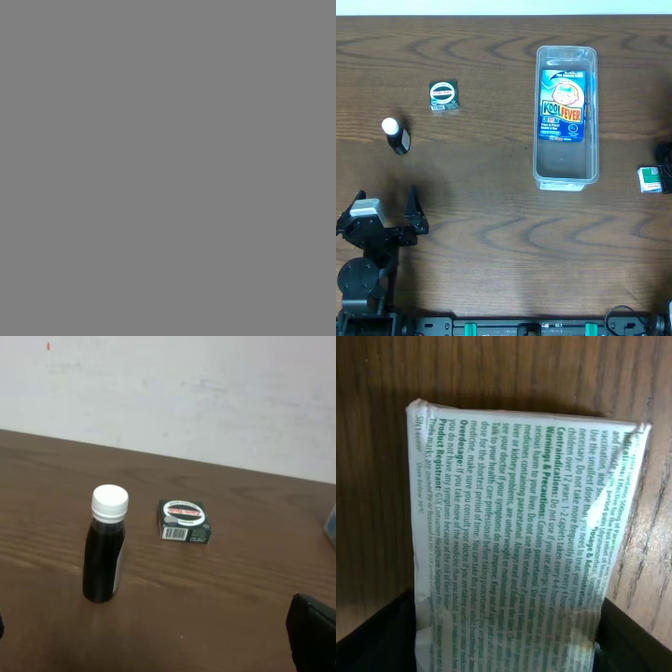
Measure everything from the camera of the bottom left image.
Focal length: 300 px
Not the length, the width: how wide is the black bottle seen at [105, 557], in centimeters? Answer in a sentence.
A gripper closing on the black bottle seen at [105, 557] needs an opening of about 3.2 centimeters.
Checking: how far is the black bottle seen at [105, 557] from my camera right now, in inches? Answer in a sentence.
From the lens, the black bottle seen at [105, 557] is about 10.4 inches away.
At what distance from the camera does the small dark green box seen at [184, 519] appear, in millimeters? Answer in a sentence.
In this image, the depth of the small dark green box seen at [184, 519] is roughly 386 millimeters.
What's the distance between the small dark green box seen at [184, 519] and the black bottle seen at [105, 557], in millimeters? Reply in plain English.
Straight-line distance, the small dark green box seen at [184, 519] to the black bottle seen at [105, 557]: 153 millimeters.
